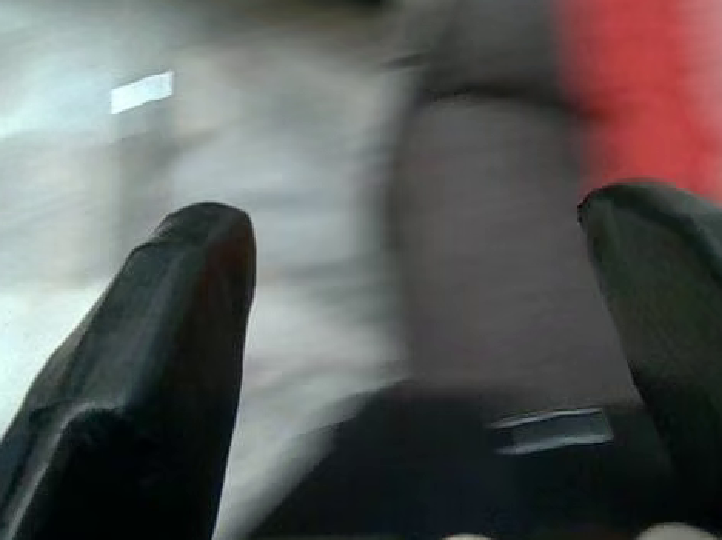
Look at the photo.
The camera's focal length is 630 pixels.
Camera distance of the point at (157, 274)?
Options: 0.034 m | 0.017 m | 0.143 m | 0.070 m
0.070 m
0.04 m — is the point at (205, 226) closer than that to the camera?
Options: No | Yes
No
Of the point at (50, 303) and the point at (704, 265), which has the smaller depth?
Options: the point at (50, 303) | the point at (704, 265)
the point at (704, 265)
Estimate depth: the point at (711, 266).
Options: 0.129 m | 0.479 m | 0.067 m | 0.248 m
0.067 m
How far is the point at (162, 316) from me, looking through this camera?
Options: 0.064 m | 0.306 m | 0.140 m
0.064 m
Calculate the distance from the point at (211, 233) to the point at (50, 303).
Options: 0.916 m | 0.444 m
0.916 m
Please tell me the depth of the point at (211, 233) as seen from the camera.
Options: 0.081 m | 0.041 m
0.081 m
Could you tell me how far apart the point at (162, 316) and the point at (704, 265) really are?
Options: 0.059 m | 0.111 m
0.059 m
